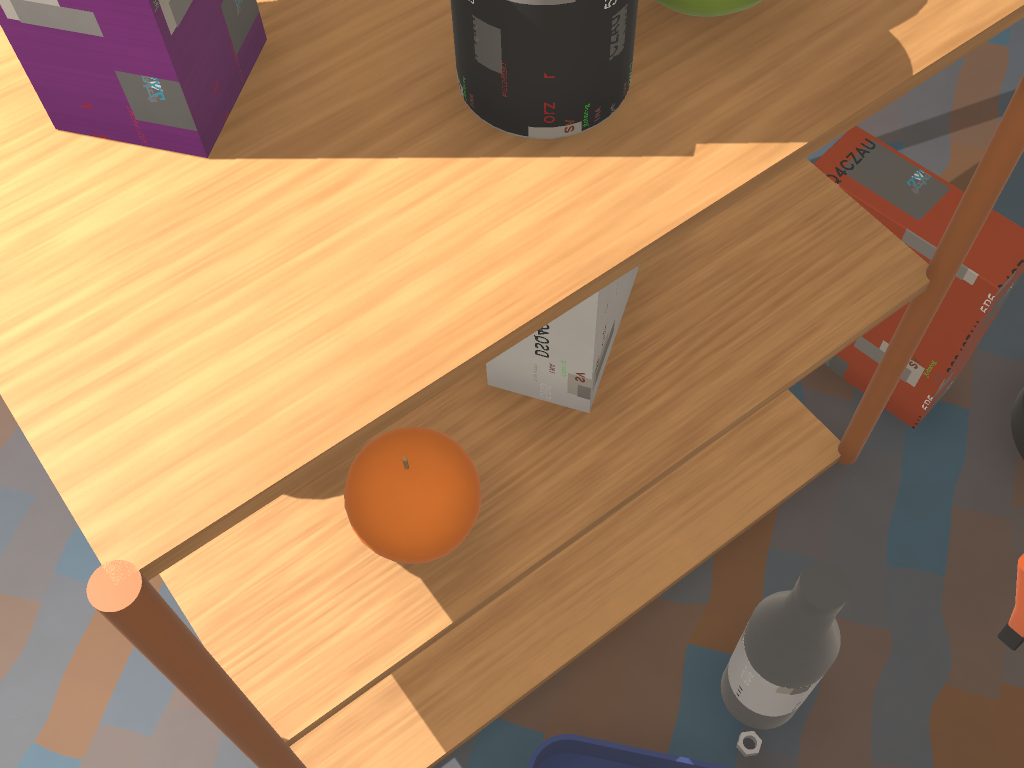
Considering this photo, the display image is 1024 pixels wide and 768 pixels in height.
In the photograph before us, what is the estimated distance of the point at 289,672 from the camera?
2.046 feet

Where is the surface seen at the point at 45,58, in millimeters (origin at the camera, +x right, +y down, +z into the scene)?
(-181, -126, 444)

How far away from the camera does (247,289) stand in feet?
1.446

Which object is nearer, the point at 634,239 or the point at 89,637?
the point at 634,239

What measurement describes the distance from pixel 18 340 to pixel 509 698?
538 mm

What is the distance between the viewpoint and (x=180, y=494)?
1.306 ft

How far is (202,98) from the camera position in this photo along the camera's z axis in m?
0.458

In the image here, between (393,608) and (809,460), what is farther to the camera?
(809,460)

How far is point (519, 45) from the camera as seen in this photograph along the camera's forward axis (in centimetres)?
42.8

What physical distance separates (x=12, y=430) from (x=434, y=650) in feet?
1.408

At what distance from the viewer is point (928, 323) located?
0.782 m

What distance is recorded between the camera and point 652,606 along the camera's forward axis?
35.92 inches

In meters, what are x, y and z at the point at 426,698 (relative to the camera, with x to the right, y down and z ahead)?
(-0.065, 0.239, 0.869)

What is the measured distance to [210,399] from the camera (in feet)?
1.368

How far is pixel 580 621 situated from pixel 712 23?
0.522 m

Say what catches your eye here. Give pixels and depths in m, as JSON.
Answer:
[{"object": "nut", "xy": [754, 738], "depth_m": 0.853}]

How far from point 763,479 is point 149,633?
64.7 centimetres

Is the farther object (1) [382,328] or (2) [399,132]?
(2) [399,132]
